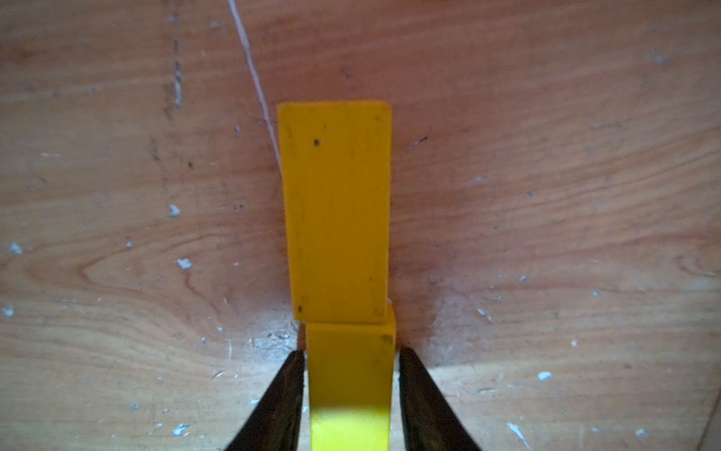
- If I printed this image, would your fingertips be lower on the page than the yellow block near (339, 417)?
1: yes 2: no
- 2
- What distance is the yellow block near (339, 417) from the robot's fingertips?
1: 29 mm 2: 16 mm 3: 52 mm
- 2
